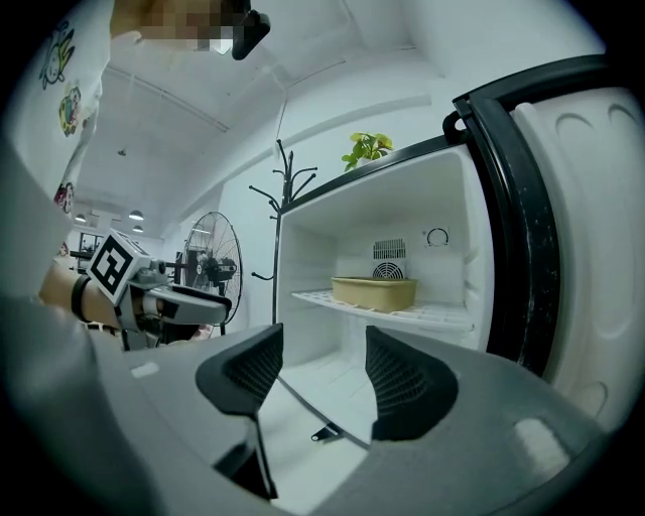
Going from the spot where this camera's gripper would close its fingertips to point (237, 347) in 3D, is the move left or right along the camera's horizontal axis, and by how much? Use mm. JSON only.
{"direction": "left", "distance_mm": 33}

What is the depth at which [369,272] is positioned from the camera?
405mm

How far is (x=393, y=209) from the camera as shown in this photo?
0.278 metres

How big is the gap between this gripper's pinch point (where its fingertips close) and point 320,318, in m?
0.350

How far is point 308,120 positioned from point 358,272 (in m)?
1.257

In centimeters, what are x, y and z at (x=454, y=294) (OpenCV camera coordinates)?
(26.8, 8.6, 24.9)

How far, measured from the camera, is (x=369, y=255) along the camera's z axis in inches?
16.16

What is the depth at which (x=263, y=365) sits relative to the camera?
68 mm

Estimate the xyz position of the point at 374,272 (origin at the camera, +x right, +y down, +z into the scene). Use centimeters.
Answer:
(13.4, 5.1, 38.5)

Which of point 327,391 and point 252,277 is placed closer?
point 327,391

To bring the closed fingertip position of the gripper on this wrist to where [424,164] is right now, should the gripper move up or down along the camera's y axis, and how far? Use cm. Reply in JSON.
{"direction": "up", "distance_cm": 15.8}

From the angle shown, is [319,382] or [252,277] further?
[252,277]

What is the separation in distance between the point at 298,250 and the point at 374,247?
0.204 meters

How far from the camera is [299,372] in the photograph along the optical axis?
330 millimetres

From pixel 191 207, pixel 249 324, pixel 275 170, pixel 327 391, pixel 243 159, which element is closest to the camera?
pixel 327 391

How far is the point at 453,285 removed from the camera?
253 millimetres

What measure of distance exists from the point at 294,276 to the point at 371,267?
0.206 m

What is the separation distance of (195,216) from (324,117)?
94.36 inches

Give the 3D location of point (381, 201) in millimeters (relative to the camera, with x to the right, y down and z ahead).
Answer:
(102, -91, 248)

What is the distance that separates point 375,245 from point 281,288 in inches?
10.59

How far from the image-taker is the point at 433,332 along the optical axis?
0.268 meters

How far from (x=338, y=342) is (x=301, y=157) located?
3.847 feet

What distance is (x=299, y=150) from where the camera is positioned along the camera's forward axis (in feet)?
3.435

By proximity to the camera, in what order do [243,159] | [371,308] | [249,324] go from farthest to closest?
[243,159] → [249,324] → [371,308]

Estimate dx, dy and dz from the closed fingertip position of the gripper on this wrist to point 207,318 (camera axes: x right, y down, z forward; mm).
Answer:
(-127, 23, 36)

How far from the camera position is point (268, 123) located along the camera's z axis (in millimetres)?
1273

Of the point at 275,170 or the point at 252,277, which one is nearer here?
the point at 275,170
